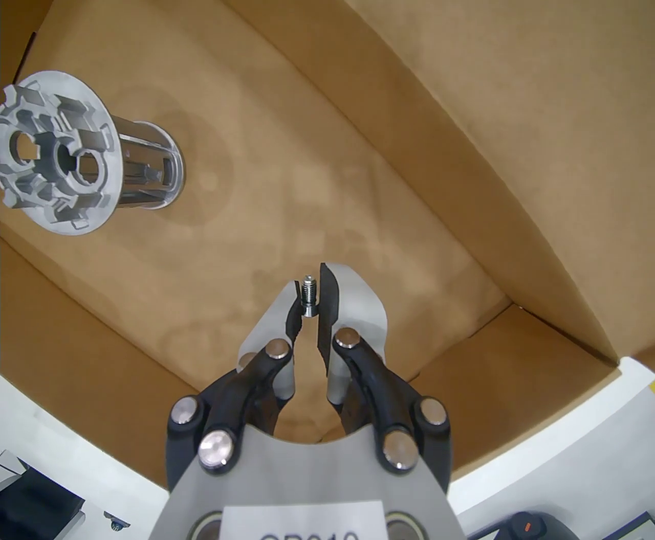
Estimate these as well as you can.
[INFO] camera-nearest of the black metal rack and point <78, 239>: Not visible.
[INFO] flanged metal hub pixel: <77, 157>
[INFO] direct distance the small bolt @ <309, 295>–point <458, 383>: 101 mm.
